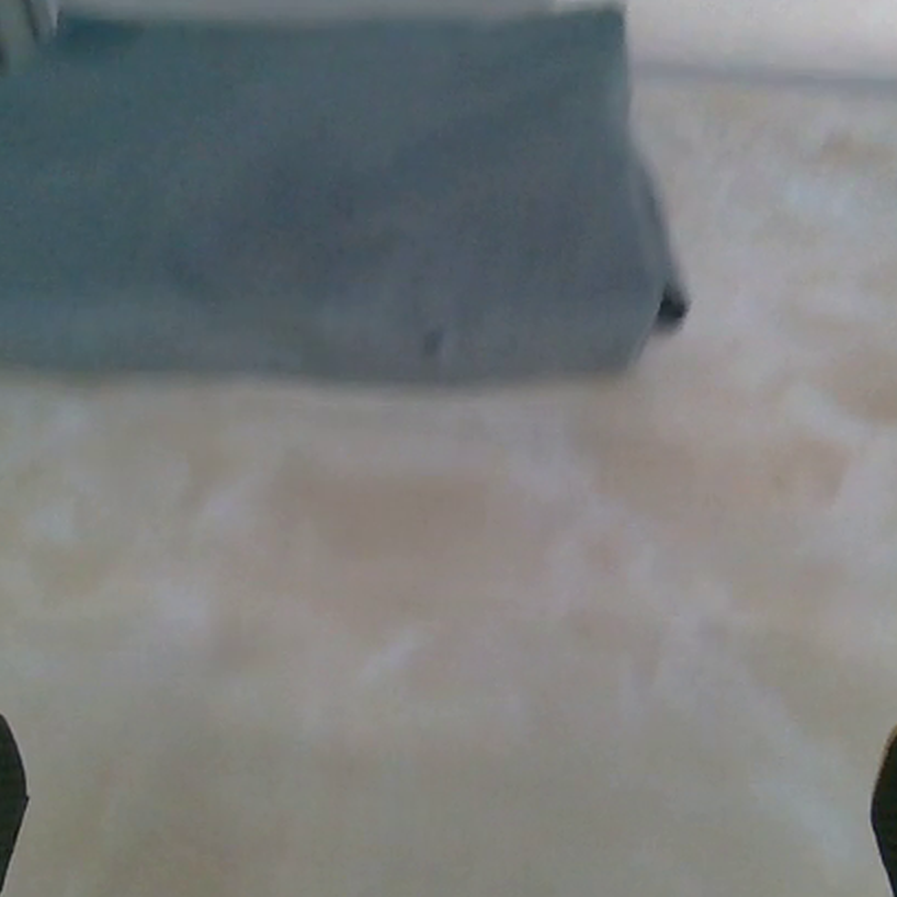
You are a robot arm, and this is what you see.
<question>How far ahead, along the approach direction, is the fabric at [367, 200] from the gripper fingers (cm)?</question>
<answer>It's 17.5 cm.</answer>
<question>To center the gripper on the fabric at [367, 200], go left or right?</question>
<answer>left</answer>
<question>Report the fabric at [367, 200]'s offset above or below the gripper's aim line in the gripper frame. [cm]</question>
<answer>Nudge it 2.9 cm up.</answer>
